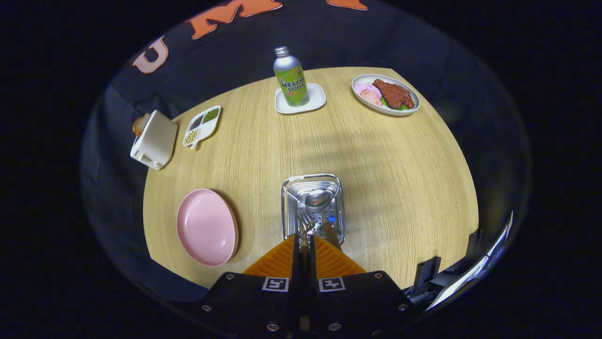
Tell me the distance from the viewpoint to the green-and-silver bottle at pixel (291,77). 270 mm
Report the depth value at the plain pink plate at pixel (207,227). 290 mm
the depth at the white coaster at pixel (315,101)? 367 mm
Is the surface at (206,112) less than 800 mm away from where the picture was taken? Yes
